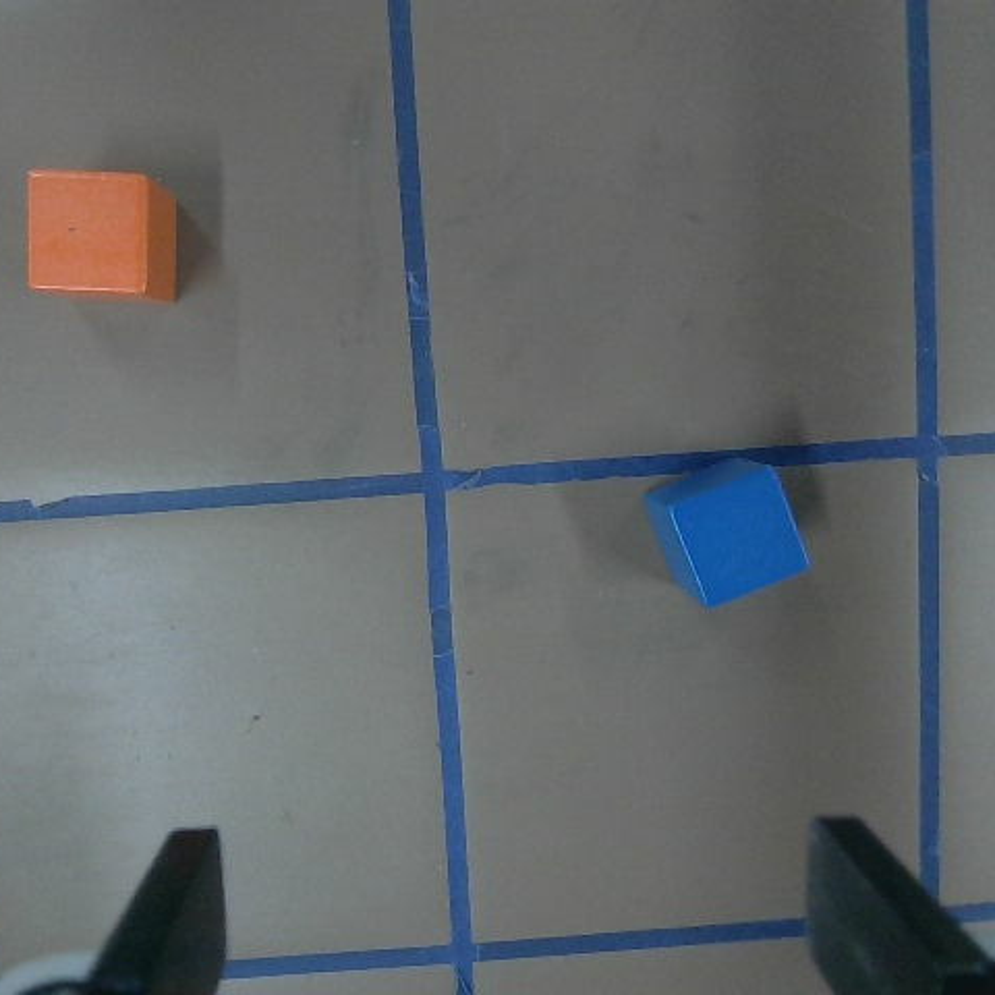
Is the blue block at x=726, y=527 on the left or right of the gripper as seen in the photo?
Right
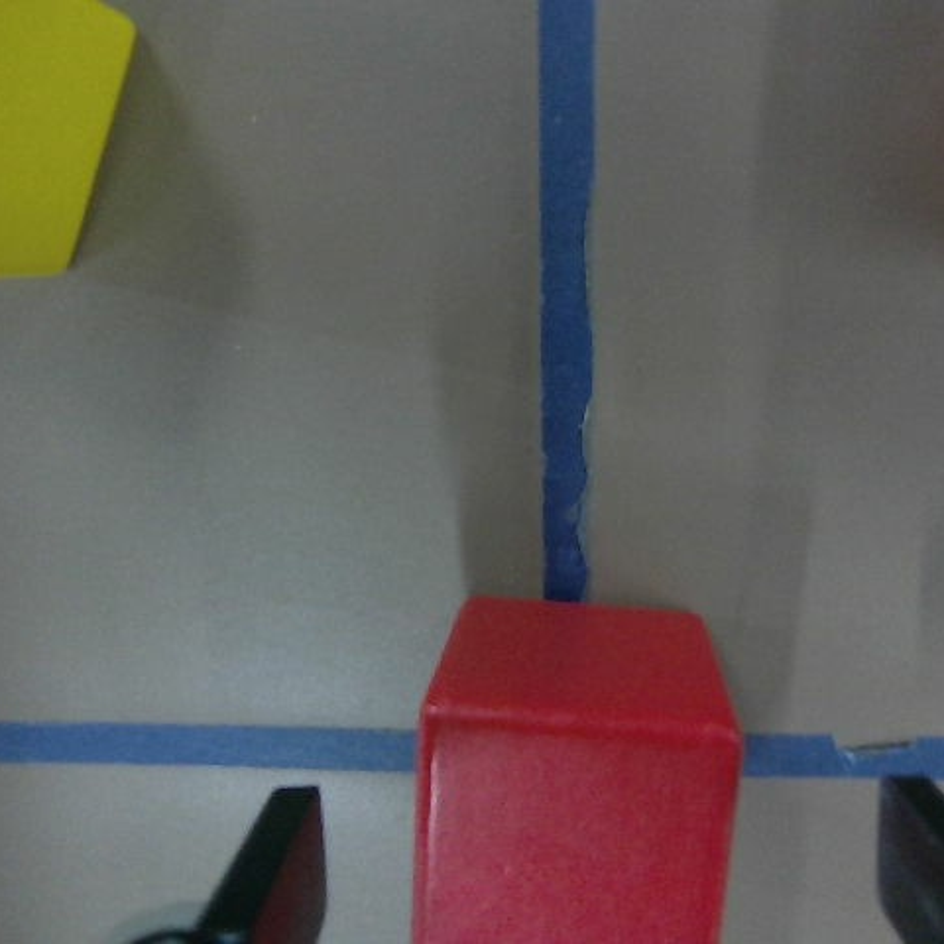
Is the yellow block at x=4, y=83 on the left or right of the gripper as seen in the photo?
Left
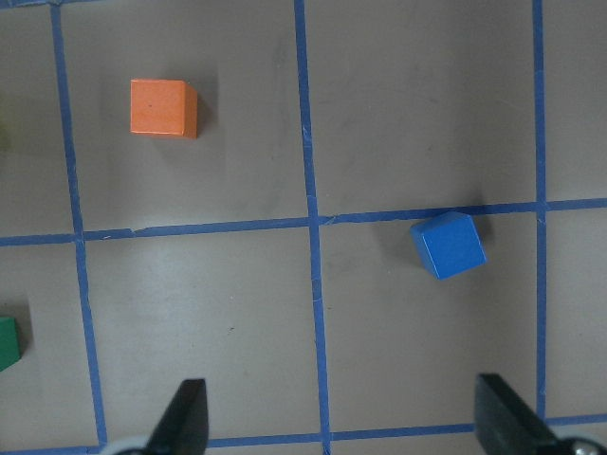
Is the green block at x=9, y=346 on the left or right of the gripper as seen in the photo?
Left
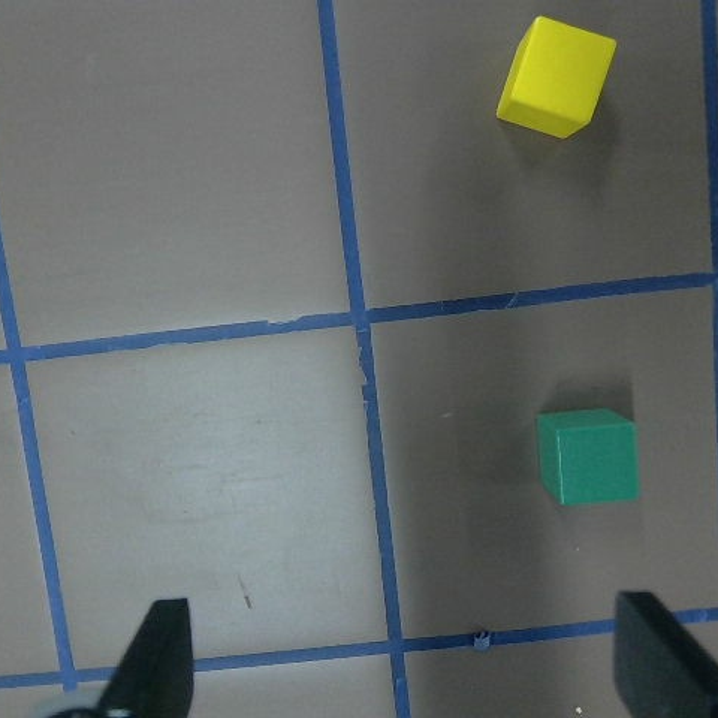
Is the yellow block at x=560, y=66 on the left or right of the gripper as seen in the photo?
Right
